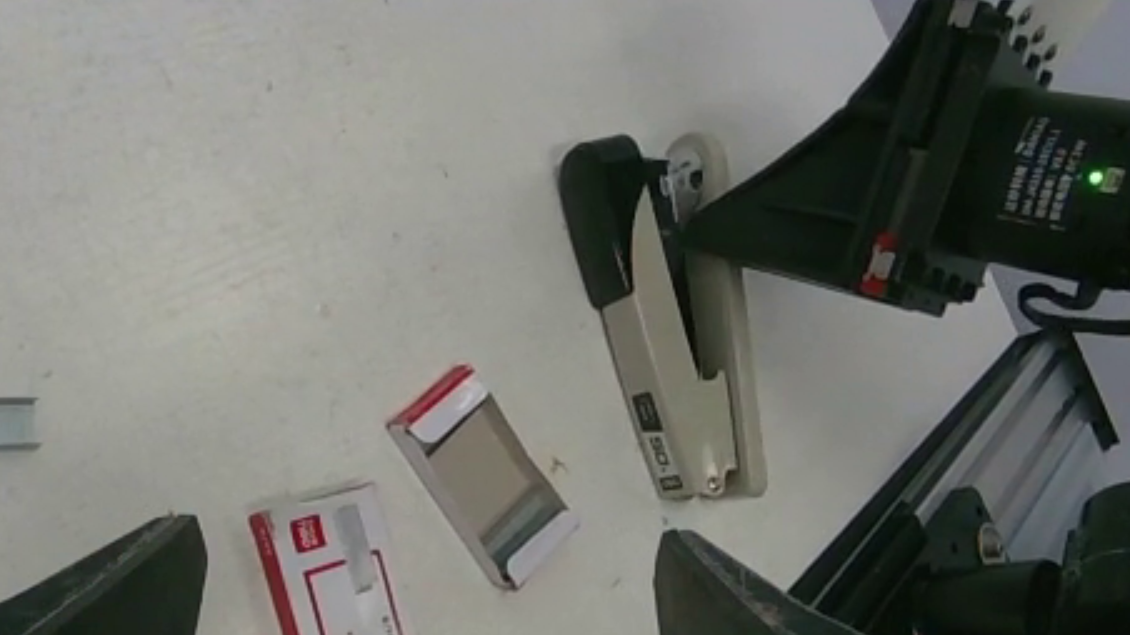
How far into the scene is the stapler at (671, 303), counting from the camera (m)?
Looks like 0.381 m.

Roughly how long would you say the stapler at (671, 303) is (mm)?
Maybe 138 mm.

